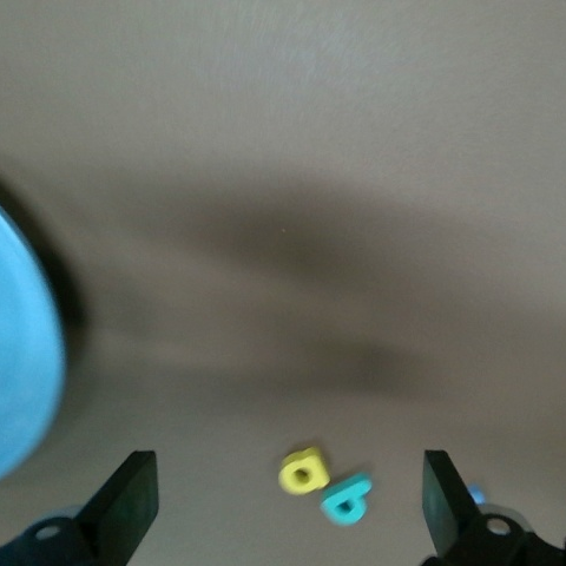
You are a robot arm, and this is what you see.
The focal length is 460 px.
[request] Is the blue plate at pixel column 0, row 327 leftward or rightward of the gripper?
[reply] left
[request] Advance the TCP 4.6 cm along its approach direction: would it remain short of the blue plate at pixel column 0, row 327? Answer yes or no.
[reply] yes
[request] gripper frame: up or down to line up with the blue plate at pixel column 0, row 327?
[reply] up
